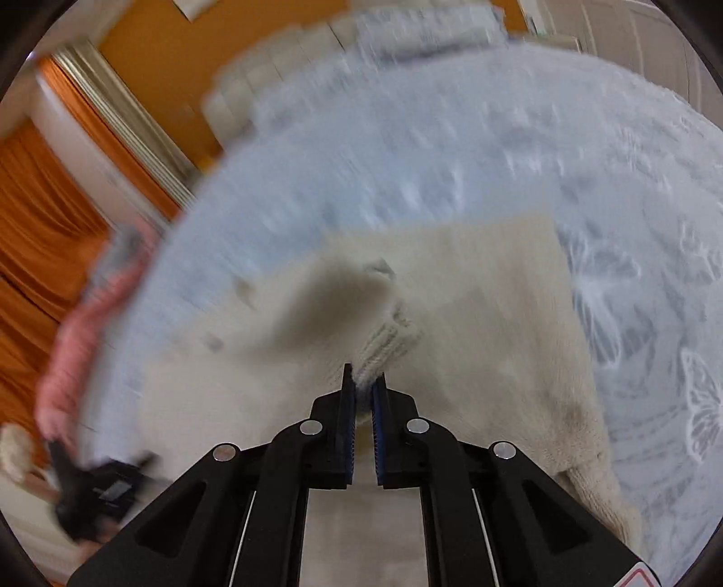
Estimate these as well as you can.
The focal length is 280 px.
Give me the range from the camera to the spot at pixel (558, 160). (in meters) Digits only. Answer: 0.236
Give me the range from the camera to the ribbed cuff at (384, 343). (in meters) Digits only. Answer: 0.150
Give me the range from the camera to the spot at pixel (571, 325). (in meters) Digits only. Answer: 0.158
